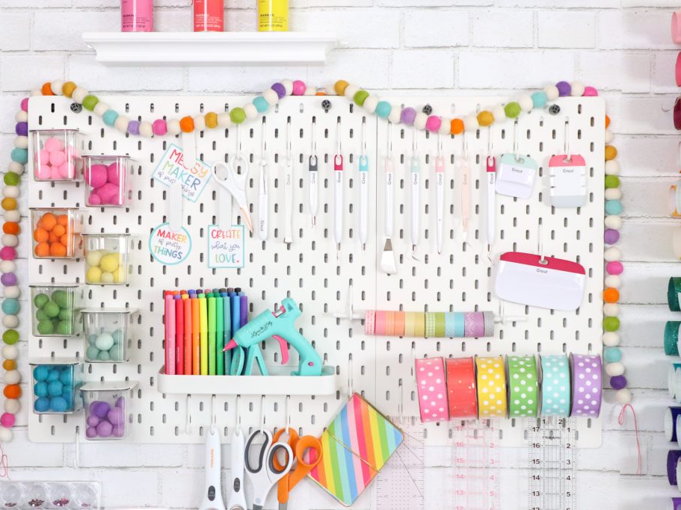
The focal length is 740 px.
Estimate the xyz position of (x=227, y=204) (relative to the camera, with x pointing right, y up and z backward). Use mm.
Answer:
(-244, 110, -1594)

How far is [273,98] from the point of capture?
5.10 feet

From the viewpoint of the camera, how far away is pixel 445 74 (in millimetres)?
1599

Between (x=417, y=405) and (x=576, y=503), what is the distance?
0.40 metres

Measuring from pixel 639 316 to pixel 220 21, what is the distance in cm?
108

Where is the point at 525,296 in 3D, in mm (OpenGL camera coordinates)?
(389, -88, -1572)

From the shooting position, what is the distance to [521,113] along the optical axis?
62.4 inches

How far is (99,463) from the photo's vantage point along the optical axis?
161 centimetres

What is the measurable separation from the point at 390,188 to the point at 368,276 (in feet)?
0.63

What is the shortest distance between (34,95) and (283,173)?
0.57 m

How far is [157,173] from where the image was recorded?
159cm

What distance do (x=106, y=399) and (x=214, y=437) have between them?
238mm

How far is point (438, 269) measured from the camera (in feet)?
5.20

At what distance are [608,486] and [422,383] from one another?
483 millimetres

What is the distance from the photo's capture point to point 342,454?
1567mm

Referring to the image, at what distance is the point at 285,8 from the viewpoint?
4.97 ft

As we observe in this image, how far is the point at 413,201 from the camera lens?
5.14 ft

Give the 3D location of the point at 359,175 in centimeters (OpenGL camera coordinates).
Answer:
(4, 17, -159)
